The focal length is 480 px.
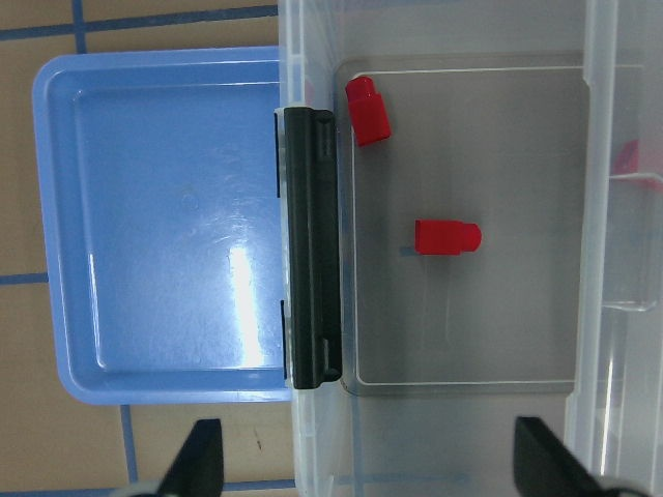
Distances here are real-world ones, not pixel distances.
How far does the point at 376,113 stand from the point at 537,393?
322 mm

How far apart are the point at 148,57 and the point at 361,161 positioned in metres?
0.218

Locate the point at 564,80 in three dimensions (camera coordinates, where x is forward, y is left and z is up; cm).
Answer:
(45.3, -21.6, 15.9)

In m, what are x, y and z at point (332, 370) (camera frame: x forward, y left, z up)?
(0.318, 0.003, -0.081)

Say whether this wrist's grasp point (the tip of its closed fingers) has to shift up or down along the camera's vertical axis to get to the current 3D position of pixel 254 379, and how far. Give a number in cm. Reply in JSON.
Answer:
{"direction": "down", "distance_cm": 7.4}

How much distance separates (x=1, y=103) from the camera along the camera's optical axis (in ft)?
1.554

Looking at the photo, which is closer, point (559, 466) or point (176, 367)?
point (559, 466)

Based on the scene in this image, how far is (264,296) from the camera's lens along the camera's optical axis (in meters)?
0.482

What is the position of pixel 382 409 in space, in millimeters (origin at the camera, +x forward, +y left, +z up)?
(492, -48, -166)

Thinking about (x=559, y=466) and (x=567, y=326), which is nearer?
(x=559, y=466)

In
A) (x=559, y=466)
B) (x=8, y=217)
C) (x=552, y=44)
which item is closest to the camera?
(x=559, y=466)

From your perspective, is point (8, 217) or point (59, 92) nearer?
point (59, 92)

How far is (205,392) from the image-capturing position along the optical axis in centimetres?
47.3

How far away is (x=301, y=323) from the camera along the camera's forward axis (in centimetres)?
30.7

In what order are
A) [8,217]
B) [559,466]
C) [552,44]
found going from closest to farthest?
[559,466] → [552,44] → [8,217]

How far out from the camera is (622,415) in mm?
484

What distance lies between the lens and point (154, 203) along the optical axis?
0.476m

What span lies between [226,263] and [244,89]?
0.561ft

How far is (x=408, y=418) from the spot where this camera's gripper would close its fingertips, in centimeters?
35.7

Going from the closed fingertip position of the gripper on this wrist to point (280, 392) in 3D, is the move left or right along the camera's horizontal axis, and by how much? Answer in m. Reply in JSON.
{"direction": "left", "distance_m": 0.066}

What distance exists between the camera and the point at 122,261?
48.2cm

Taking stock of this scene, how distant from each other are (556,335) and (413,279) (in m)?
0.154

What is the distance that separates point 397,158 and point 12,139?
1.257ft

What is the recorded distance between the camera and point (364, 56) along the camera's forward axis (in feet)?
1.498

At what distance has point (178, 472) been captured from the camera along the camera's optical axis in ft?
0.372

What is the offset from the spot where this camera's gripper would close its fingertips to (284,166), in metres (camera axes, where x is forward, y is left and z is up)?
(0.146, 0.045, 0.111)

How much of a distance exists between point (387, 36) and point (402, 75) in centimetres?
3.8
